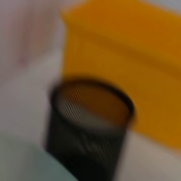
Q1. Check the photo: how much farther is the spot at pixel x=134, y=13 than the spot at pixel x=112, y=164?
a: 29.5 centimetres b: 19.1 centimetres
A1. b

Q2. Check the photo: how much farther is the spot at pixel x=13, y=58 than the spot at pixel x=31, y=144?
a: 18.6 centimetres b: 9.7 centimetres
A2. a

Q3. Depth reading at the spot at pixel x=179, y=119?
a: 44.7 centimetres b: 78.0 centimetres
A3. a

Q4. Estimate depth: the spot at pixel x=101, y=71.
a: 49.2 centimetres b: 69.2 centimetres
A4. a

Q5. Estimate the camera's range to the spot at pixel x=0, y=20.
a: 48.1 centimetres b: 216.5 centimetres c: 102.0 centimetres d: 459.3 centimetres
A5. a

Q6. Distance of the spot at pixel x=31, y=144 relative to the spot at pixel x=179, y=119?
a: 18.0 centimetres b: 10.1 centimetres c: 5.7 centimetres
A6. a

